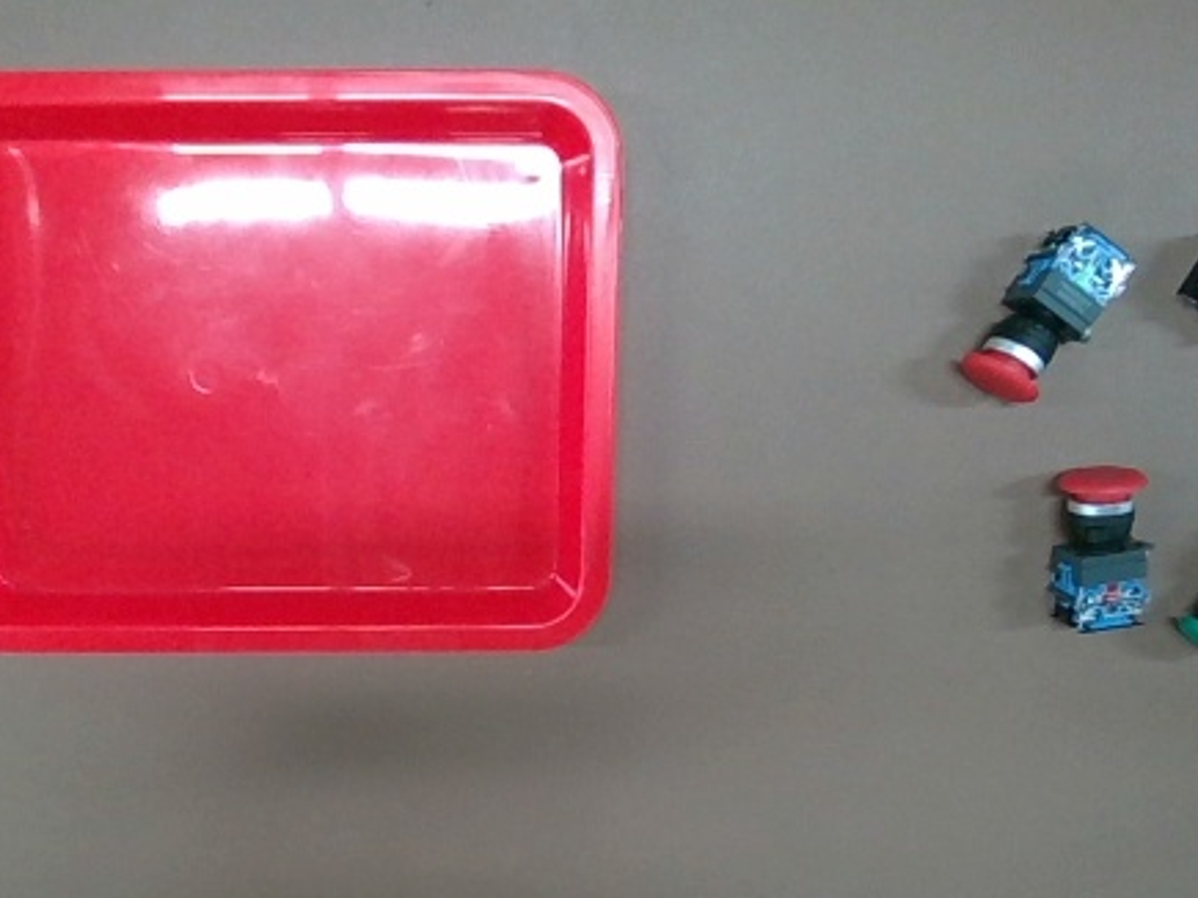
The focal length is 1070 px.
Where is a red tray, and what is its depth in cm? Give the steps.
Location: (257, 340)
Opposite edges: (246, 72), (246, 648)
Span in the image = 648 − 72 = 576 px
Actual span ≈ 26.2 cm
Depth = focal length × actual span ÷ span in the image = 1070 × 26.2 ÷ 576 = 48.7 cm
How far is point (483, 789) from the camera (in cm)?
57.6
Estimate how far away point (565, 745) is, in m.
0.570
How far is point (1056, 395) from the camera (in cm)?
52.9
